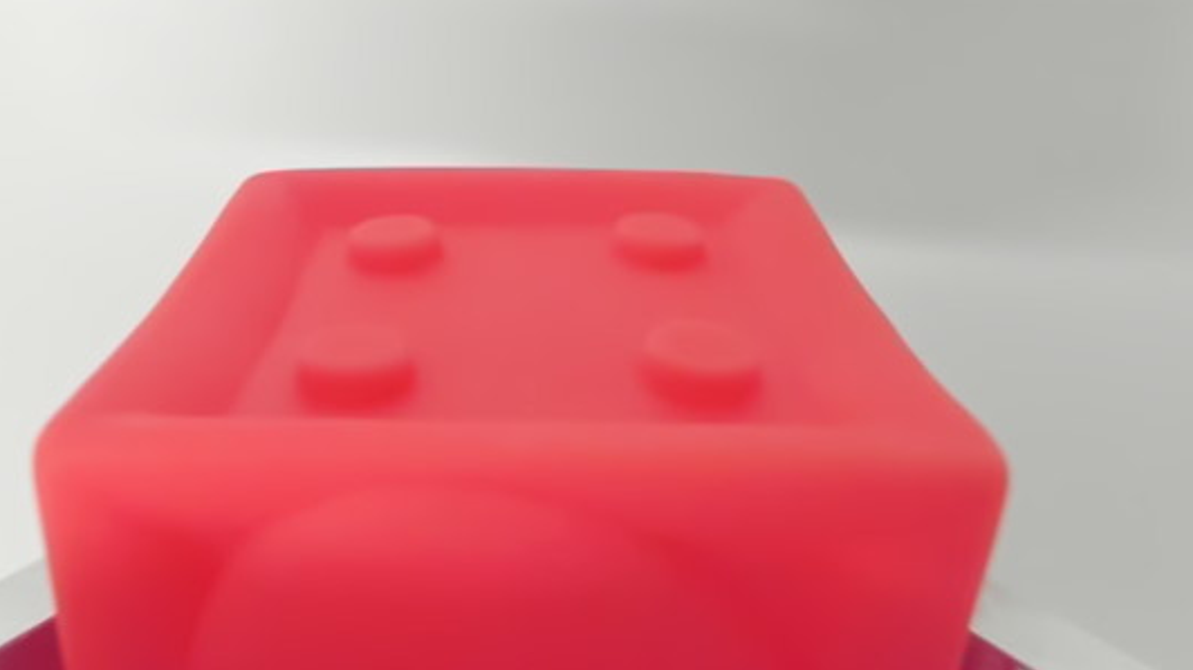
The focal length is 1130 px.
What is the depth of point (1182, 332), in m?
0.262
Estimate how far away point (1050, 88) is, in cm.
24.5
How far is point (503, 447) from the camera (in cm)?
6.7
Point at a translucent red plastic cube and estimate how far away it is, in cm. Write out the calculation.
Position in the image: (454, 444)
Endpoints: (41, 447), (994, 447)
Span in pixels = 994 - 41 = 953 px
Real span ≈ 5.7 cm
Distance from the camera = focal length * real span / span in pixels = 1130 * 5.7 / 953 = 6.8 cm
